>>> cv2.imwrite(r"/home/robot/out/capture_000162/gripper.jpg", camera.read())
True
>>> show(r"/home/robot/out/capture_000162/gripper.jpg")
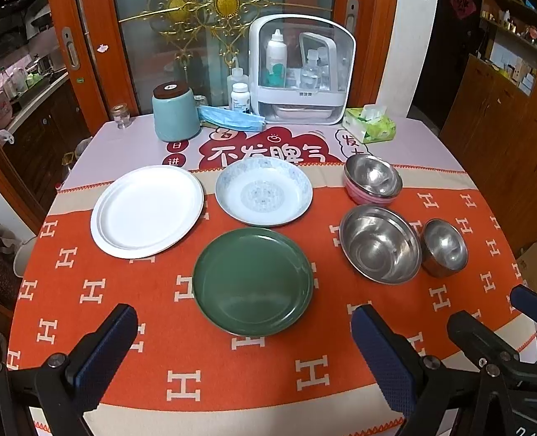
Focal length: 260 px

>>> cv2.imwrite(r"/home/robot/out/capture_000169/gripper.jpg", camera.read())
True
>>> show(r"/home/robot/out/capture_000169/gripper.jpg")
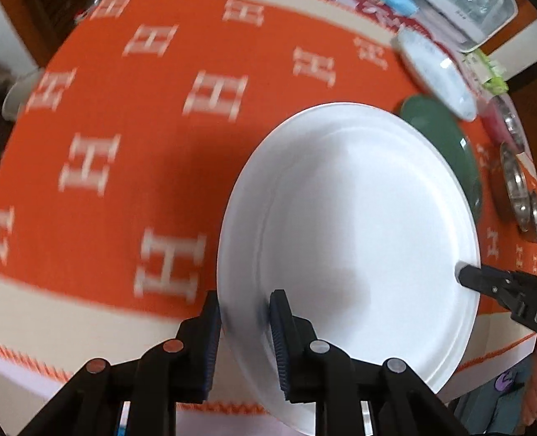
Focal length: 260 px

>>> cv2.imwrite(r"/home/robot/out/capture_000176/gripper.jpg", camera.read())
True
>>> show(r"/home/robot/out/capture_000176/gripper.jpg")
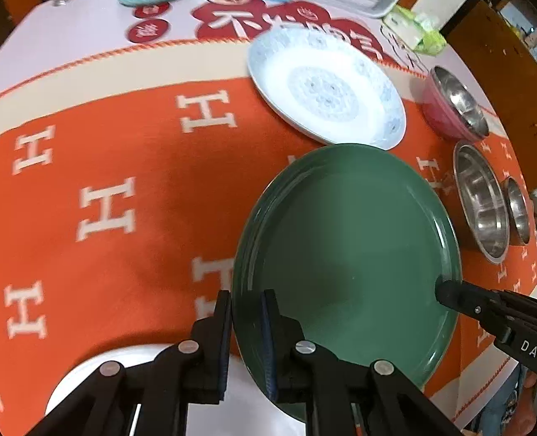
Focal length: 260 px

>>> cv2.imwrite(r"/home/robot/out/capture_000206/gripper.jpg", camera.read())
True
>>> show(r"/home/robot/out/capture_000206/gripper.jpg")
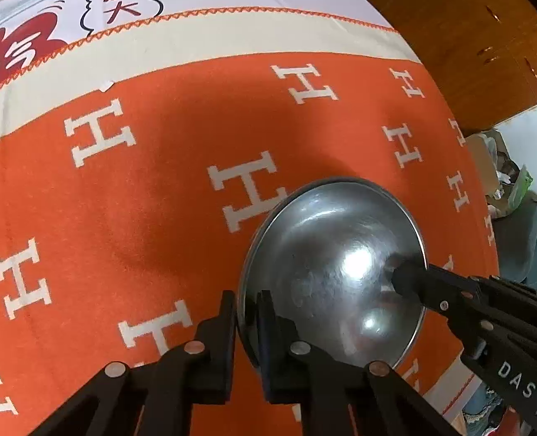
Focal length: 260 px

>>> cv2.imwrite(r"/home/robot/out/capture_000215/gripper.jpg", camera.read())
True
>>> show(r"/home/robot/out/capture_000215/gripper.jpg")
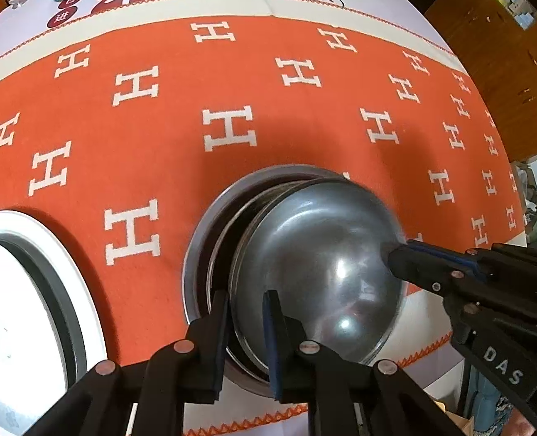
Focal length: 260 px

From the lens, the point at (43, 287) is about 12.4 cm away.
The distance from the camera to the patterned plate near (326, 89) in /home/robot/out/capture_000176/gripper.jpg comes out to 24.9 cm.
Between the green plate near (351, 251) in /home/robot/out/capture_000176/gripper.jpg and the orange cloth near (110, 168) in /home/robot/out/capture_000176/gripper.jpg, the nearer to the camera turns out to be the green plate.
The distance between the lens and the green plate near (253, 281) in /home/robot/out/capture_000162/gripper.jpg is 37.4 cm.
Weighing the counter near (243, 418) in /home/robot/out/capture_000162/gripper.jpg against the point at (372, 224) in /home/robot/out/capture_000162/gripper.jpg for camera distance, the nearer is the counter near (243, 418) in /home/robot/out/capture_000162/gripper.jpg.
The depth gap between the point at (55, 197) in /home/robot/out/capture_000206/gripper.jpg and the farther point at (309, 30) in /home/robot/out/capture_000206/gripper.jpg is 10.5 cm.
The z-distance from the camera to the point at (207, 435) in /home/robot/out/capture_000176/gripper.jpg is 13.3 cm.
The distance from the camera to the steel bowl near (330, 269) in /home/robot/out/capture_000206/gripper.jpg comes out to 13.0 cm.
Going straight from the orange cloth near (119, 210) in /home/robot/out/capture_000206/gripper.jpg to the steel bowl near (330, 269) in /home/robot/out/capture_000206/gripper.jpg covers 12.9 cm.
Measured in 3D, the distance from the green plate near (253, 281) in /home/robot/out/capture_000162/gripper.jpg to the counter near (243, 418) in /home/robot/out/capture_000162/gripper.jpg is 20.1 cm.
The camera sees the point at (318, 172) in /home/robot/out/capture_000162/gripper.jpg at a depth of 54.8 cm.
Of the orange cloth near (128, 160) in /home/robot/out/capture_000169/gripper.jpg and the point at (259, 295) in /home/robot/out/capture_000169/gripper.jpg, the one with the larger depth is the orange cloth near (128, 160) in /home/robot/out/capture_000169/gripper.jpg.
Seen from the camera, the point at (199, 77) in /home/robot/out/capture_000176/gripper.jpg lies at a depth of 22.0 cm.
